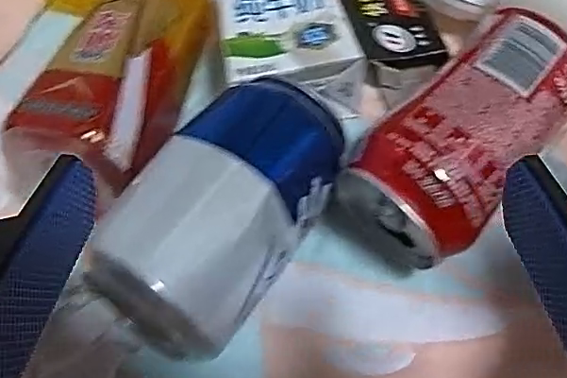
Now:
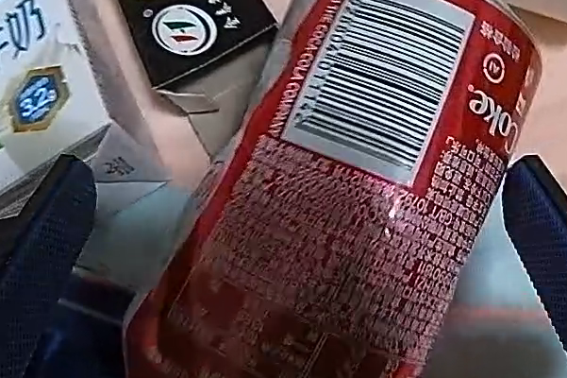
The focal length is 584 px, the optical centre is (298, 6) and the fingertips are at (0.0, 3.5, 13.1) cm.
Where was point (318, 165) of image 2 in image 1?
[489, 78]
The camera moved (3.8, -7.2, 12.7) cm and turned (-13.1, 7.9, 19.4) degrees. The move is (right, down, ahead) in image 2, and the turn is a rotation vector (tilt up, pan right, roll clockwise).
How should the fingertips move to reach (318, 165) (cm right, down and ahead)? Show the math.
In image 1: (489, 78)
Lens distortion: small
With the camera's turn undone = (489, 78) rotated by (13.1, -7.9, -19.4) degrees = (396, -107)
Parallax in y = -107 − 165 = -272 px
Pixels from centre = -107 − 6 = -113 px
Depth = (focal length × move down − pixels from centre × move ahead) / parallax = (584 × (-7.2) − (-113) × 12.7) / (-272) = (-4204.8 − (-1435.1)) / (-272) = -2769.7 / (-272) = 10.2 cm
Right of the camera = (x − centre x) × depth / focal length = (318 − 298) × 10.2 / 584 = 0.3 cm
Down from the camera = (y − centre y) × depth / focal length = (165 − 6) × 10.2 / 584 = 2.8 cm
Offset = (right, down, depth) − fingertips = (0.3, 2.8, 10.2) − (0.0, 3.5, 13.1) = (0.3, -0.7, -2.9) cm
Between the fingers? maybe
